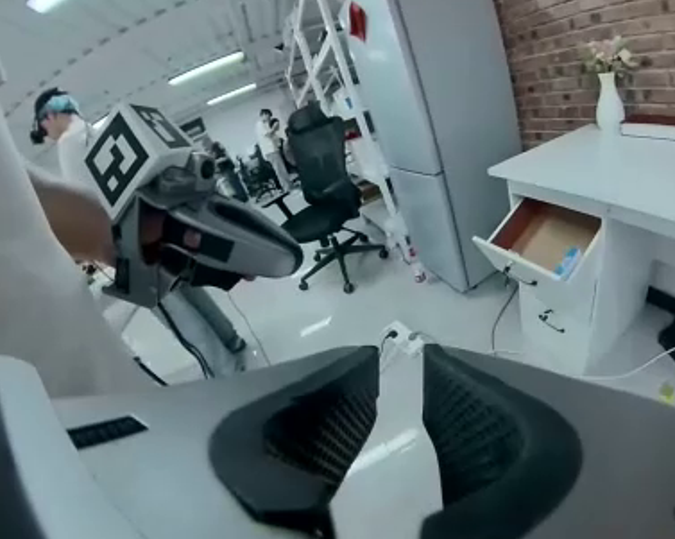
Query: depth from camera for the point at (x=298, y=307)
Use meters. Answer in JSON.
Result: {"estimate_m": 2.001}
Query: For this image, determine the depth of the point at (x=615, y=63). Use meters. Answer in JSON.
Result: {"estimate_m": 0.424}
Query: what is distance between the point at (x=298, y=307) and the point at (x=154, y=120)
Use meters. Answer in JSON.
Result: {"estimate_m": 1.850}
Query: Which of these two is further from the camera: the point at (x=525, y=179), the point at (x=154, y=120)? Answer in JSON.
Result: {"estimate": "point at (x=525, y=179)"}
Query: What distance is the point at (x=477, y=239) from the camera at? Use meters. Answer in JSON.
Result: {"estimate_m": 0.754}
Query: Compute the norm of the vector from the point at (x=615, y=63) to the point at (x=525, y=179). Use meters. Answer in JSON.
Result: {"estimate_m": 0.592}
Query: I need to know: is the point at (x=264, y=18) nearer the camera than the point at (x=244, y=61) is? Answer in JSON.
Result: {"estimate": true}
